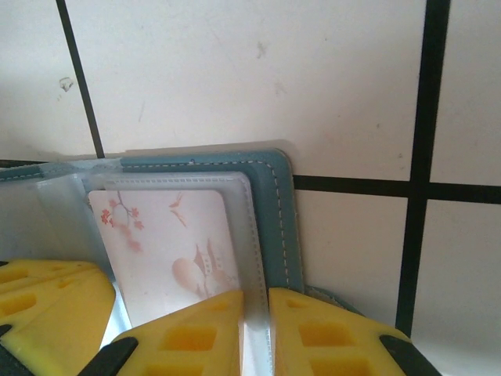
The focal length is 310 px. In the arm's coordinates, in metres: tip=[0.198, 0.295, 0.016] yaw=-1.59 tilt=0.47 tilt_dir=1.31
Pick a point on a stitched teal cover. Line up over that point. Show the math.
Stitched teal cover: at (278, 211)
Going straight down, the gripper lands at: (257, 305)
Error right in the picture ≈ 0.005 m
Error up in the picture ≈ 0.031 m
Picture right, in the arm's axes = (cos(yaw), sin(yaw)) = (cos(-1.59), sin(-1.59)) = (-0.019, -1.000)
Picture up, in the arm's axes = (-sin(yaw), cos(yaw)) = (1.000, -0.019)
Move = error right × picture right + error up × picture up = 0.005 × (-0.019, -1.000) + 0.031 × (1.000, -0.019) = (0.031, -0.006) m
Target = tip + move = (0.198, 0.295) + (0.031, -0.006) = (0.229, 0.289) m
Distance to move = √(0.031² + (-0.006)²) = 0.032 m
Lined up before moving (within 0.02 m)? 0.032 ≥ 0.02, so no
